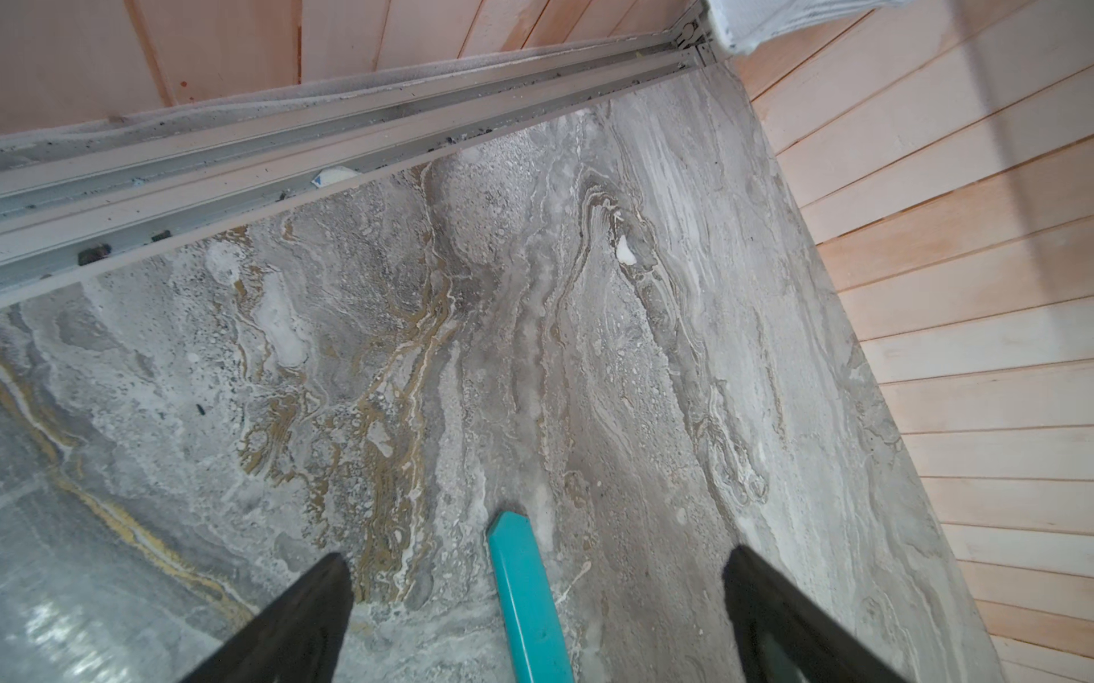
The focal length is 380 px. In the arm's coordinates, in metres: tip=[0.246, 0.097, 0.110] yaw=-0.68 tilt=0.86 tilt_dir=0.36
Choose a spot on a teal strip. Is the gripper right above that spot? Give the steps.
Teal strip: pixel (533, 629)
Going straight down, the gripper lands at: (418, 517)
Offset right in the image ~ 0.056 m
Offset up in the image ~ -0.051 m
Image right, in the arm's axes = (cos(yaw), sin(yaw)) = (cos(-0.68), sin(-0.68)) = (0.778, -0.629)
Image up, in the arm's axes = (-sin(yaw), cos(yaw)) = (0.629, 0.778)
Move = offset right * image right + offset up * image up = 0.056 * (0.778, -0.629) + (-0.051) * (0.629, 0.778) = (0.011, -0.075) m
Goal = tip + move = (0.246, 0.097) + (0.011, -0.075) = (0.257, 0.022) m
Distance to move = sqrt(0.011**2 + (-0.075)**2) = 0.076 m
Lined up (within 0.02 m)? 0.076 >= 0.02, so no
